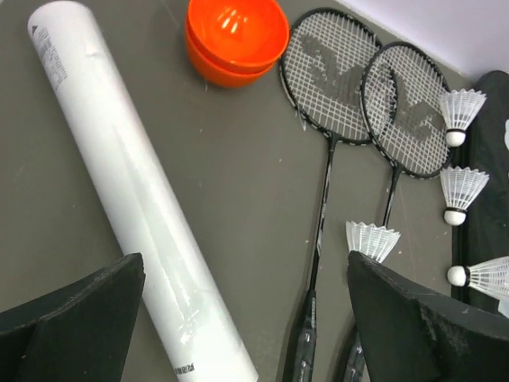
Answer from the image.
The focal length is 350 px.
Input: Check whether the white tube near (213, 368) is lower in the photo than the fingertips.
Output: Yes.
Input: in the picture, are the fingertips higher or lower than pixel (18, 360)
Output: The fingertips are higher in the picture.
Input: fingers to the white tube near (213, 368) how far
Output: About 176 mm straight-line.
